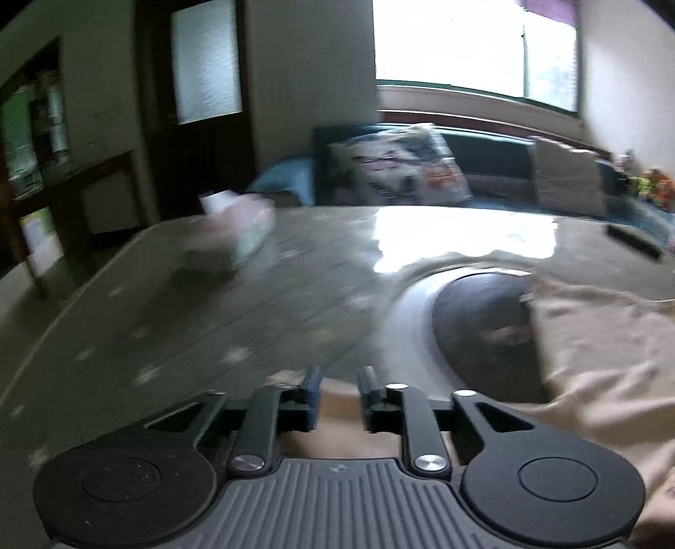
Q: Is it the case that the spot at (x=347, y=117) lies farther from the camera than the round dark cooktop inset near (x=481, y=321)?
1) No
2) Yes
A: 2)
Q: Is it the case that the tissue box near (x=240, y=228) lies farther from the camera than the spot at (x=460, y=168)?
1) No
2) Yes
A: 1)
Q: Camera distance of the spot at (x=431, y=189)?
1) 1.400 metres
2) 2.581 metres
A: 1)
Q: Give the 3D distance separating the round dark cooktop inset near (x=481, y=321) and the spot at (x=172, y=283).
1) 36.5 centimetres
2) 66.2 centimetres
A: 1)
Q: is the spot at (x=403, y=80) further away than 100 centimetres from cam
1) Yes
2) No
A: 1)
